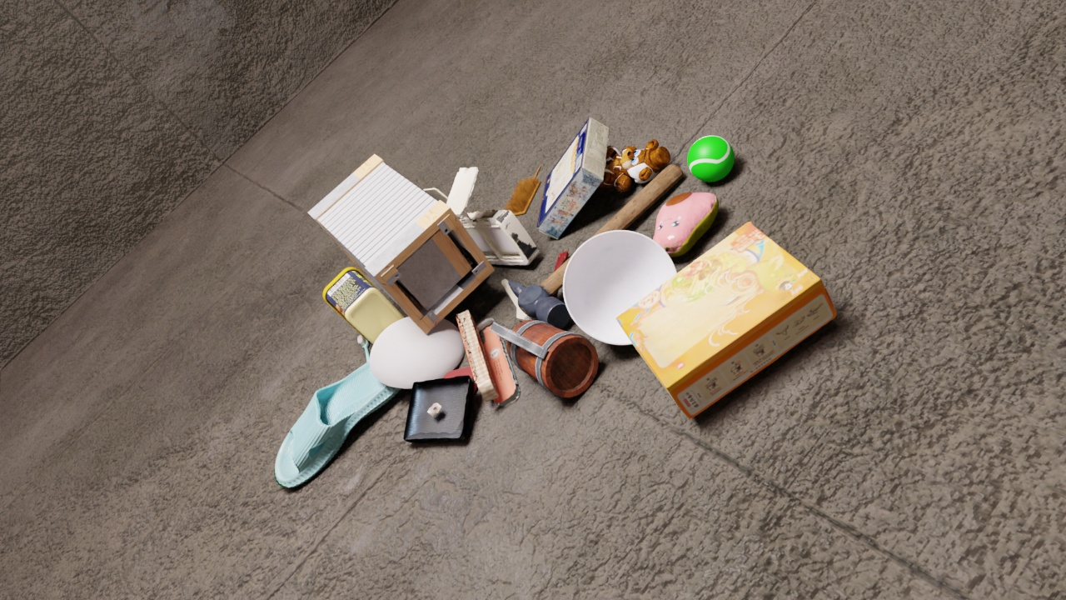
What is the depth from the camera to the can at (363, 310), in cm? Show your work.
Edge pixels: (333, 278), (386, 328)
True span across the view ~ 11.9 cm
Apparent span = sqrt((386 - 333)**2 + (328 - 278)**2) = 73 px
Focal length ~ 760 px
Depth = focal length * true span / apparent span = 760 * 11.9 / 73 = 123.9 cm
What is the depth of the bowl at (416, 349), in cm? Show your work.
Edge pixels: (370, 352), (464, 352)
True span across the view ~ 14.4 cm
Apparent span = 464 - 370 = 94 px
Depth = focal length * true span / apparent span = 760 * 14.4 / 94 = 116.4 cm
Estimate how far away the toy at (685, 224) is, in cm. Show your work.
Edge pixels: (711, 192), (662, 247)
True span across the view ~ 10.0 cm
Apparent span = sqrt((711 - 662)**2 + (247 - 192)**2) = 74 px
Depth = focal length * true span / apparent span = 760 * 10.0 / 74 = 102.7 cm
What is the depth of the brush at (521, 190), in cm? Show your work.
Edge pixels: (539, 165), (513, 214)
True span across the view ~ 9.9 cm
Apparent span = sqrt((539 - 513)**2 + (214 - 165)**2) = 55 px
Depth = focal length * true span / apparent span = 760 * 9.9 / 55 = 136.8 cm
